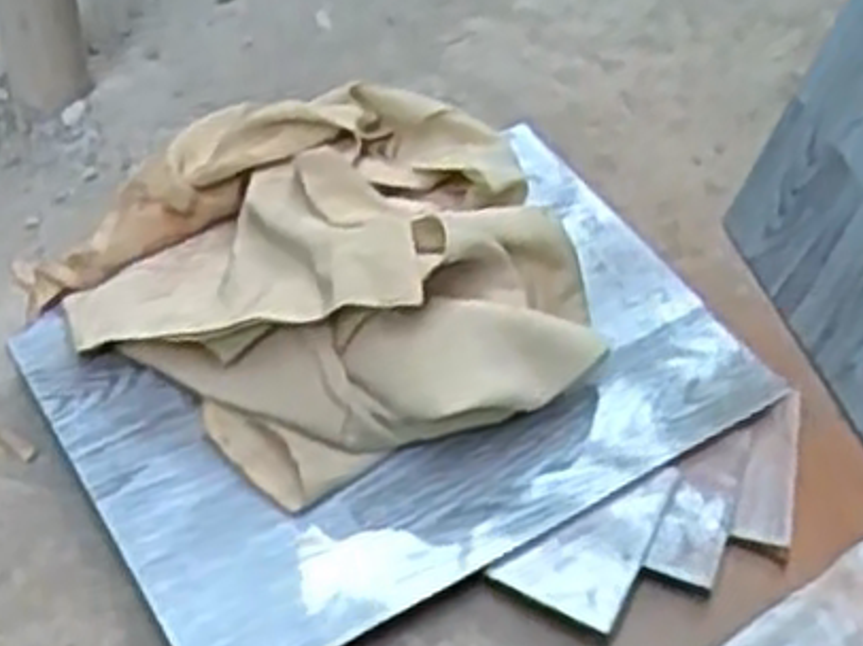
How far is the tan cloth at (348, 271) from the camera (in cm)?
87.8
